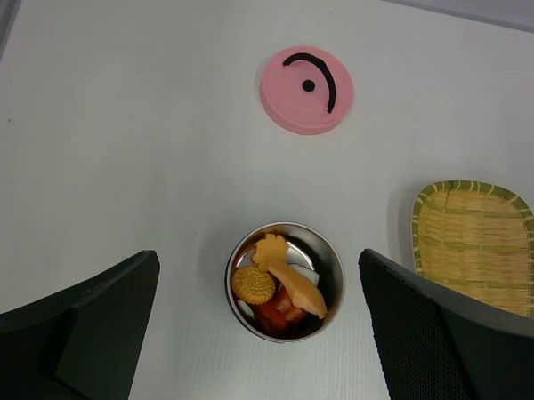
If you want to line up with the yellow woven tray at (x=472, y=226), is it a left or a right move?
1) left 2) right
2

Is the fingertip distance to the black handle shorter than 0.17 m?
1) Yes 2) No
2

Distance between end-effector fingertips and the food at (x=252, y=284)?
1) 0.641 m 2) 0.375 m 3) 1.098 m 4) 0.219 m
4

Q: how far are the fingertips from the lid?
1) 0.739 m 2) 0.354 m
2

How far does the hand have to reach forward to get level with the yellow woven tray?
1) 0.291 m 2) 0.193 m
2

